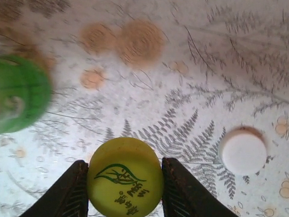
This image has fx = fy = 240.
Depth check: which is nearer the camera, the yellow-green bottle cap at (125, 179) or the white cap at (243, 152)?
The yellow-green bottle cap
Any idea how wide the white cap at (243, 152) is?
About 4.1 cm
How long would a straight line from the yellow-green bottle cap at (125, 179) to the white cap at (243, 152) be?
About 16.4 cm
